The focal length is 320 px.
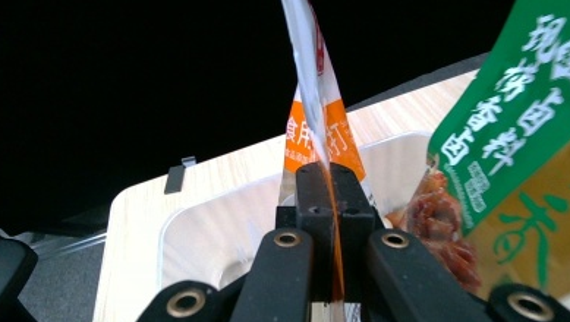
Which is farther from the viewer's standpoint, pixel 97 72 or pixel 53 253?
pixel 53 253

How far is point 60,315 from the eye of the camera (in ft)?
3.374

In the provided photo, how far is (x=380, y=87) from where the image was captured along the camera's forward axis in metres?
0.995

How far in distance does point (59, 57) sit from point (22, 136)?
264 mm

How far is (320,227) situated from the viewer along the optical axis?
7.6 cm

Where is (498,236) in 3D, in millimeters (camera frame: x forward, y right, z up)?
(162, 111, -39)

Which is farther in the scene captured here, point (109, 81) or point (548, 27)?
point (109, 81)

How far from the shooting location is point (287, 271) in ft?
0.198

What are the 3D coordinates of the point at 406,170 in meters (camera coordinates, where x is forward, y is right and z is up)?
(0.291, 0.112, -0.009)

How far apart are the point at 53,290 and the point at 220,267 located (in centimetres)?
113.4

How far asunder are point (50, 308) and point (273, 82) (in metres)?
1.041

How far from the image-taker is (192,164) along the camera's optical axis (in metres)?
0.455

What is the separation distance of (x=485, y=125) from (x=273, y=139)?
0.878 feet

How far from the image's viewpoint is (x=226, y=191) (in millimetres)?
260

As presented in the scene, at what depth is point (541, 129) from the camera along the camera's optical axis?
0.160 metres

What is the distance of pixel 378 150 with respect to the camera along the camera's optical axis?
267 mm

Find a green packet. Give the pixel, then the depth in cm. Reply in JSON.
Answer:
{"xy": [526, 126], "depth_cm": 17.0}

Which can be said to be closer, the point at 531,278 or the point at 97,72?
the point at 531,278
